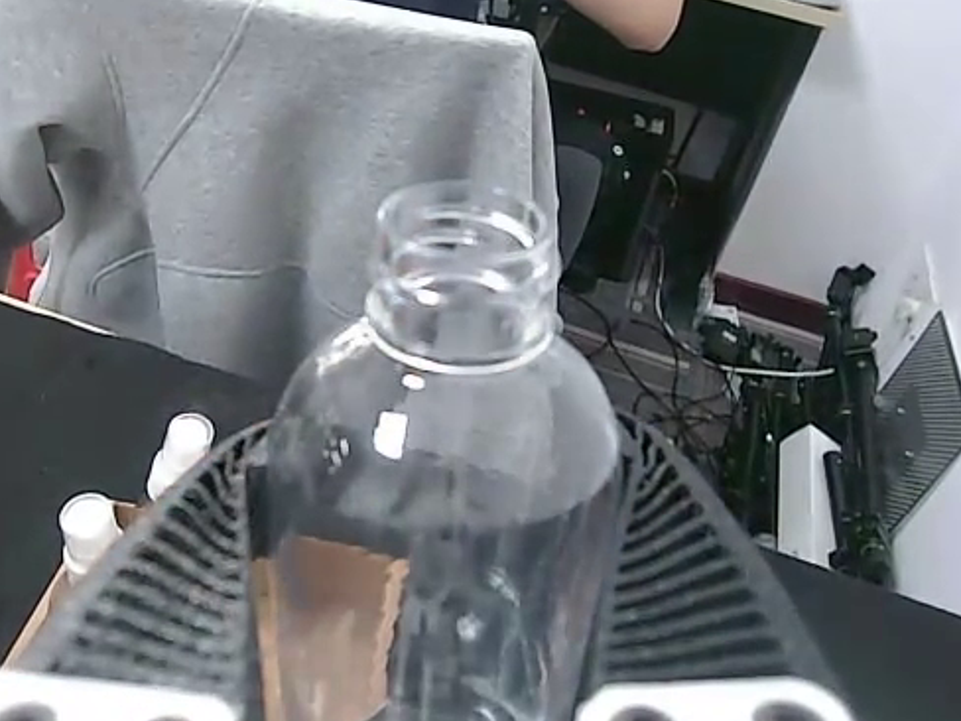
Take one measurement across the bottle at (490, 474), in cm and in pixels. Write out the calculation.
True size ≈ 4.5 cm
Edges: (266, 474), (615, 474)
Apparent size = 615 − 266 = 349 px
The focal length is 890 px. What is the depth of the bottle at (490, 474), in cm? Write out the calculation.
Distance from the camera = focal length × true size / apparent size = 890 × 4.5 / 349 = 11.5 cm
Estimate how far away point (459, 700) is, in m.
0.12
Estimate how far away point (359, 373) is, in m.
0.11
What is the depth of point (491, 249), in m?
0.11
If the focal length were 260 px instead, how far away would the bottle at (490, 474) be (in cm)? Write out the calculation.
Distance from the camera = focal length × true size / apparent size = 260 × 4.5 / 349 = 3.4 cm
